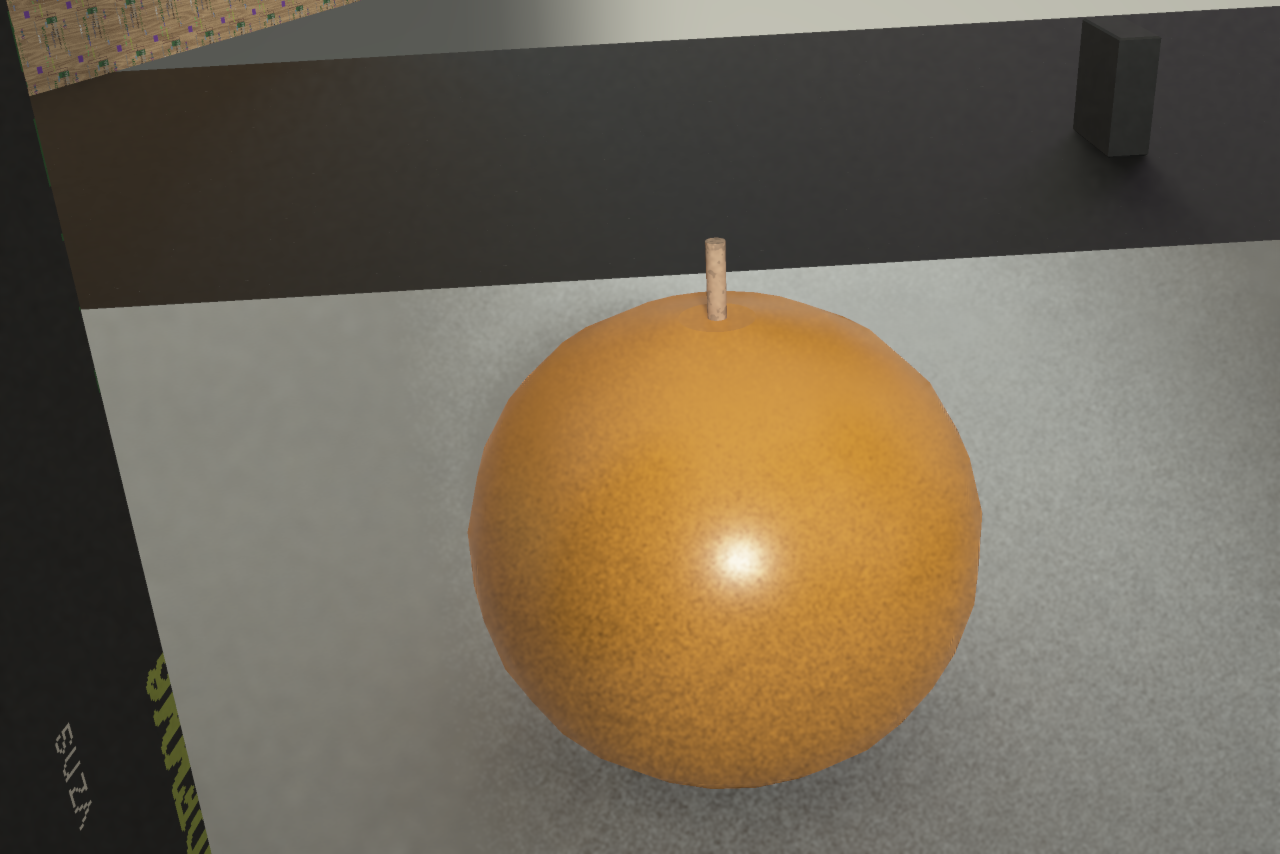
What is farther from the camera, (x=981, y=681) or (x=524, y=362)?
(x=524, y=362)

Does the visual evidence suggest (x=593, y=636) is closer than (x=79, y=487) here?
No

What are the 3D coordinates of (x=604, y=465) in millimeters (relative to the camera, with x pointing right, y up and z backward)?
(-4, -4, -164)

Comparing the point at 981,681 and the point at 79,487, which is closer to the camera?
the point at 79,487

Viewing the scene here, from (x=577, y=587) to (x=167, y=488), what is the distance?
146 mm

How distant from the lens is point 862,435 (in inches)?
6.50

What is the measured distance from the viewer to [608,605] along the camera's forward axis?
0.162 m

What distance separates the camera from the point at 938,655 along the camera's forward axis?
174 millimetres

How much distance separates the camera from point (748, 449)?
0.161 meters

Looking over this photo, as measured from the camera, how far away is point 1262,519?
0.250m

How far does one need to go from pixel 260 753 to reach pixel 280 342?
0.532ft

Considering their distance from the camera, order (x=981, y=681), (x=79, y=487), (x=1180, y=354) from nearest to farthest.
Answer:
1. (x=79, y=487)
2. (x=981, y=681)
3. (x=1180, y=354)

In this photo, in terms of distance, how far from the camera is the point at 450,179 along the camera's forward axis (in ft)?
9.883

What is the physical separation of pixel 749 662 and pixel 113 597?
0.226 ft

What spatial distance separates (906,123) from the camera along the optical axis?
3.248 m

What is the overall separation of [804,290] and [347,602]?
0.167 m

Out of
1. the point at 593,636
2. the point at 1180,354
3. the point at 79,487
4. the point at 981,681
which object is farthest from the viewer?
the point at 1180,354

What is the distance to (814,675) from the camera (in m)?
0.163

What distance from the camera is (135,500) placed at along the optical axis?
0.277 meters

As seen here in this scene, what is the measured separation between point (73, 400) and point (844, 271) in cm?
27.1

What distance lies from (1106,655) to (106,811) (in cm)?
14.8

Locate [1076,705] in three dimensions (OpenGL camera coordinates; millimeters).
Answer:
(64, -41, -206)

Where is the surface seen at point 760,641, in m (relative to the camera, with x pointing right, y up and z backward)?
(0.014, -0.024, -0.160)
